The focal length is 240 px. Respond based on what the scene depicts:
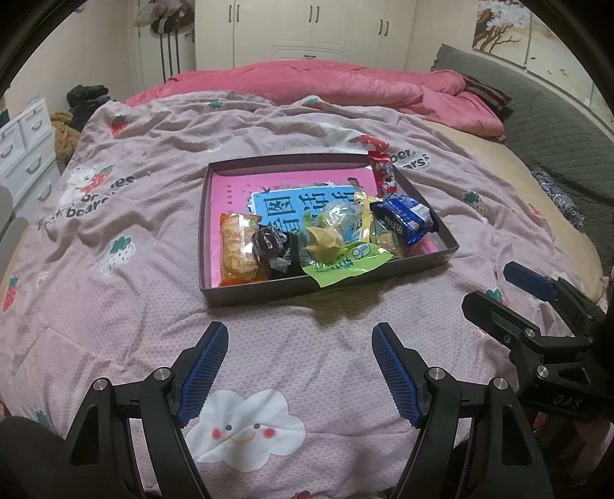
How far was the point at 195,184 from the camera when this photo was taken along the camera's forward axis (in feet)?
1.065

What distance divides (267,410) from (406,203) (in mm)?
261

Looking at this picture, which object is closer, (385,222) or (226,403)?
(226,403)

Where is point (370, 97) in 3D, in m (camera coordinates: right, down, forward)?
(0.250, -0.604, 0.683)

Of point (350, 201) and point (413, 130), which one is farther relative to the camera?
point (413, 130)

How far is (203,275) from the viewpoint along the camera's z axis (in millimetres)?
208

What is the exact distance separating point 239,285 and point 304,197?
0.181m

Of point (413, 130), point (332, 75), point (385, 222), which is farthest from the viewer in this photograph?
point (332, 75)

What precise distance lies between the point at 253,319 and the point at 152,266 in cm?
13.3

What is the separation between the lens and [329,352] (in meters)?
0.199

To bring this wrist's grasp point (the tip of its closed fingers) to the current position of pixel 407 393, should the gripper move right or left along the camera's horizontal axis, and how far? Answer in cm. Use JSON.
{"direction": "right", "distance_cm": 3.8}

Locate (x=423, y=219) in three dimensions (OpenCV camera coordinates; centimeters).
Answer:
(13.4, -4.8, 23.5)

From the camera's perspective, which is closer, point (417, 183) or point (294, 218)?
point (294, 218)

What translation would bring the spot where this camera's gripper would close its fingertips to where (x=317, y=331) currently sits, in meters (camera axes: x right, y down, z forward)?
(0.015, 0.027, 0.080)

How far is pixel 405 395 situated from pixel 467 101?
1.668m

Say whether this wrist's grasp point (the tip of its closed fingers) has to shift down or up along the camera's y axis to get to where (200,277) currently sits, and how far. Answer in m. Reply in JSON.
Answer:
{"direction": "up", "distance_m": 0.022}

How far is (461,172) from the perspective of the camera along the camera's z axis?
421 millimetres

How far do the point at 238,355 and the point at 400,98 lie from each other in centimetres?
104.1

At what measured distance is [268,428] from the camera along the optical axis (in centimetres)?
15.3

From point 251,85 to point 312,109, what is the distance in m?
0.227

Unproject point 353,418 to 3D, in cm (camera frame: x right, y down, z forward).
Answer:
(4.2, 12.9, 16.2)

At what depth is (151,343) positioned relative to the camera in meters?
0.175

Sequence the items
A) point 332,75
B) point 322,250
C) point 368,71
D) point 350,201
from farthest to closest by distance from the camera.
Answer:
1. point 368,71
2. point 332,75
3. point 350,201
4. point 322,250

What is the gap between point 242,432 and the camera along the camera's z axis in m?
0.148

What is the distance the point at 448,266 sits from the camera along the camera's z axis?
27.1 centimetres

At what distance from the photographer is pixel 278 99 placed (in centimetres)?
57.6

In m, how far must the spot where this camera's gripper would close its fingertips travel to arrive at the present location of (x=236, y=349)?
0.092
